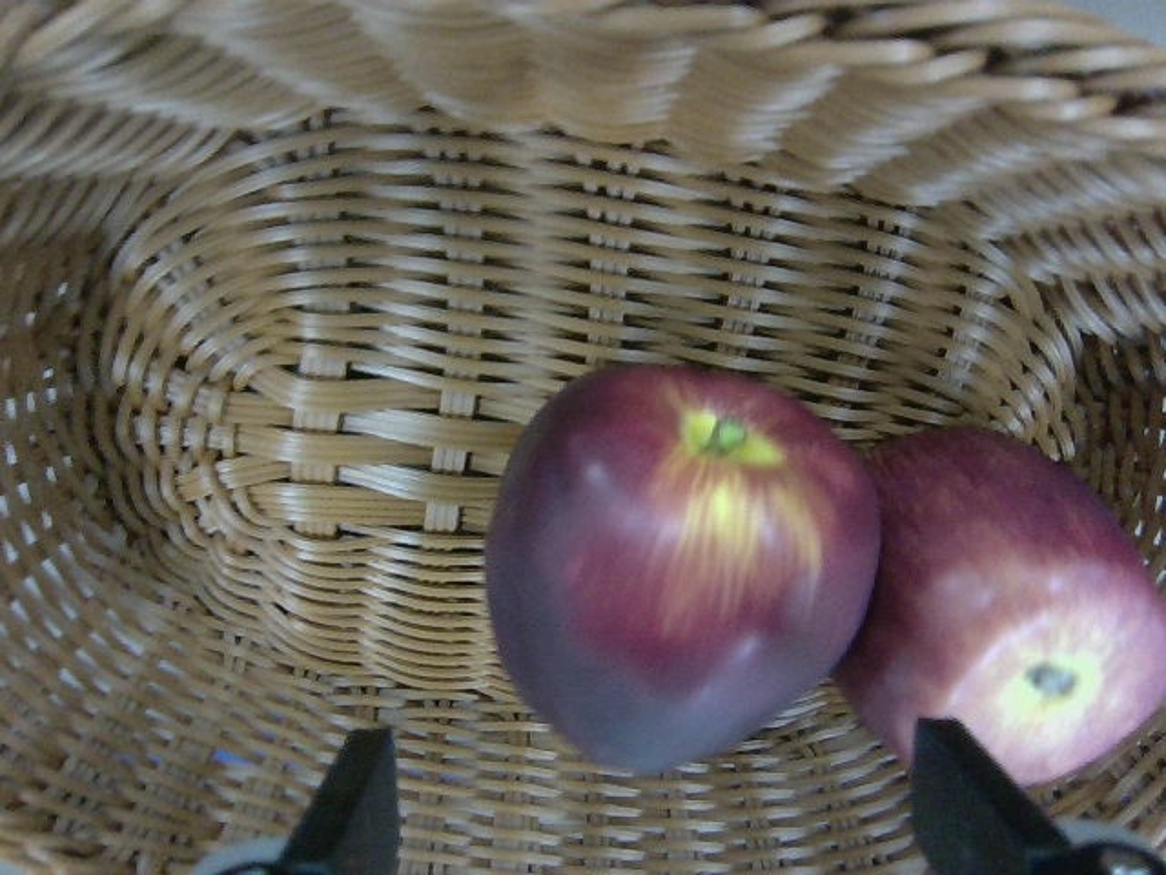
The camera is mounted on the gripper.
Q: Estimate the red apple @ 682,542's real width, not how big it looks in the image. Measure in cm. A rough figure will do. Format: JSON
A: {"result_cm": 8}
